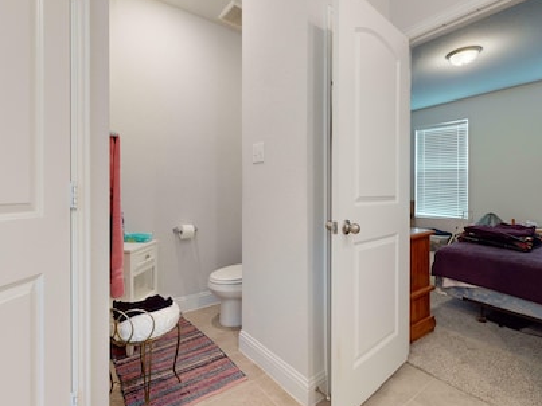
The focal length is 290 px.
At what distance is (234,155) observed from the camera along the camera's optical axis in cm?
288

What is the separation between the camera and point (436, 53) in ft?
10.7

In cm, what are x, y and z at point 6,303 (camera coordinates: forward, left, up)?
(77, 73, -27)

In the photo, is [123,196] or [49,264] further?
[123,196]

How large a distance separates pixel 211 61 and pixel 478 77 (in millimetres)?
3515

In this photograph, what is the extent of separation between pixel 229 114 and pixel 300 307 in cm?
198

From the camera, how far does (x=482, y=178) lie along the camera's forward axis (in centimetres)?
480

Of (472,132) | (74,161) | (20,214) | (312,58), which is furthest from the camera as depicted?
(472,132)

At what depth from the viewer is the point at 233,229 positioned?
2.89 meters

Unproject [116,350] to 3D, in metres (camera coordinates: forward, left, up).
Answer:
(1.85, 1.00, -0.93)

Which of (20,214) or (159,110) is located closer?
(20,214)

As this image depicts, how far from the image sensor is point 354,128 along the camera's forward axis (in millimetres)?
1359

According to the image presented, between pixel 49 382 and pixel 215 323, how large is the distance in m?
1.54

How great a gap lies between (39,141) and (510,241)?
322 cm

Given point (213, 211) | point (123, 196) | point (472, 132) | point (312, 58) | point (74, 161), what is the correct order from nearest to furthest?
point (74, 161)
point (312, 58)
point (123, 196)
point (213, 211)
point (472, 132)

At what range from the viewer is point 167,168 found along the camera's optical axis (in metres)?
2.50

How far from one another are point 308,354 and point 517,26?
3.31 metres

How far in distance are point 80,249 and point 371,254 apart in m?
1.27

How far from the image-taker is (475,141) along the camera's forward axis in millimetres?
4809

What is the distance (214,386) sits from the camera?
5.26ft

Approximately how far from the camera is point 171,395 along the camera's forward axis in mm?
1513

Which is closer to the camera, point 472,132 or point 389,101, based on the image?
point 389,101

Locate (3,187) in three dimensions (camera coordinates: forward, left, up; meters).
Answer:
(0.75, 0.73, 0.04)
